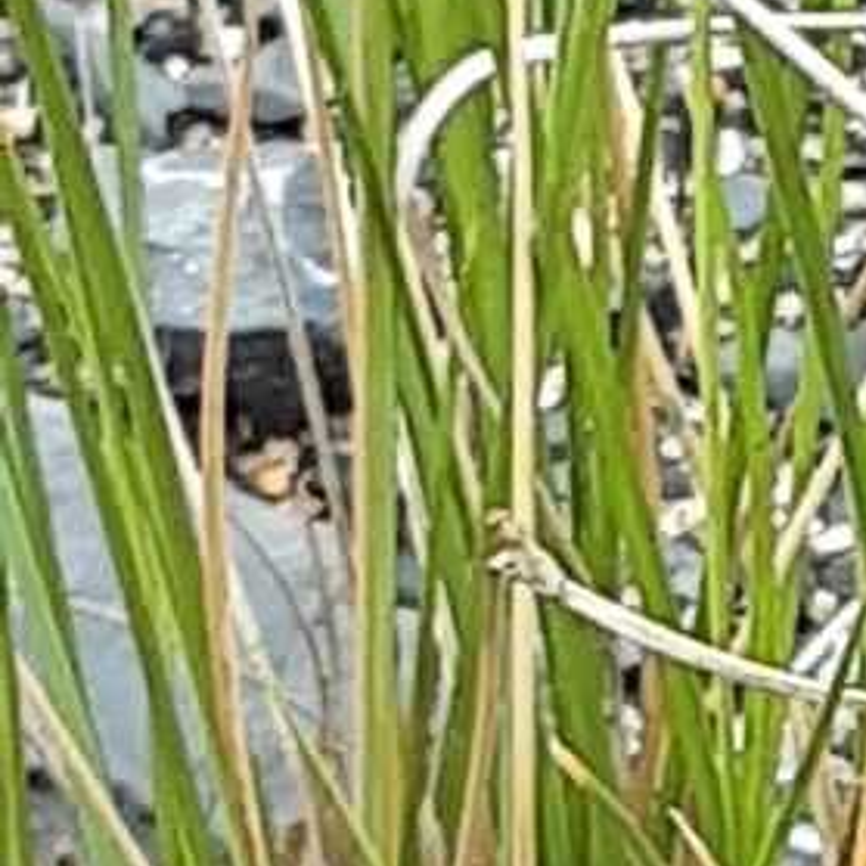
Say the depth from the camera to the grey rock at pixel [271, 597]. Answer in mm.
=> The grey rock at pixel [271, 597] lies at roughly 705 mm from the camera.
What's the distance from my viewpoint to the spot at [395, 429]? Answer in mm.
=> From the look of it, the spot at [395, 429] is 538 mm from the camera.
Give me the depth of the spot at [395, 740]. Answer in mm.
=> The spot at [395, 740] is at a depth of 556 mm.
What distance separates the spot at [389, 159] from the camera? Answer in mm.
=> The spot at [389, 159] is at a depth of 501 mm.
